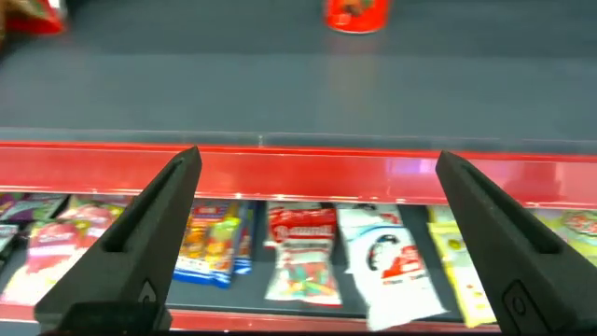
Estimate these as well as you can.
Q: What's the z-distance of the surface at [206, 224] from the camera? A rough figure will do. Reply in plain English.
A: That's 0.58 m.
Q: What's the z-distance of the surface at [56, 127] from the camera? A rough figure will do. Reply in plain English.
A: The surface at [56, 127] sits about 0.22 m away.
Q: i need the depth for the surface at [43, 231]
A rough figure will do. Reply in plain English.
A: About 0.60 m.
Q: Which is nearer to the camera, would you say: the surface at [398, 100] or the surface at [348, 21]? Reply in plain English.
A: The surface at [398, 100] sits closer.
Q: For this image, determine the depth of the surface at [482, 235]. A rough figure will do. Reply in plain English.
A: Depth: 0.10 m.
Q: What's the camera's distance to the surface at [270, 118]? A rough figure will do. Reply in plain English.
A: It's about 0.22 m away.
